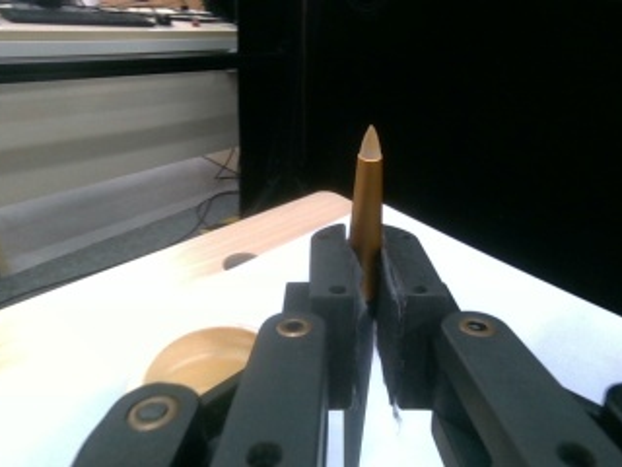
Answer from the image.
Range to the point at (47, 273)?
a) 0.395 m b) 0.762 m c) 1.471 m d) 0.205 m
c) 1.471 m
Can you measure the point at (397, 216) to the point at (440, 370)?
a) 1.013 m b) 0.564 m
b) 0.564 m
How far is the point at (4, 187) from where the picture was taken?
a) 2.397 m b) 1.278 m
b) 1.278 m
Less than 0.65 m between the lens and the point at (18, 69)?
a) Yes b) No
b) No
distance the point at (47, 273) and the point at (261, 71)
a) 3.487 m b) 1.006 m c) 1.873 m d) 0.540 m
b) 1.006 m
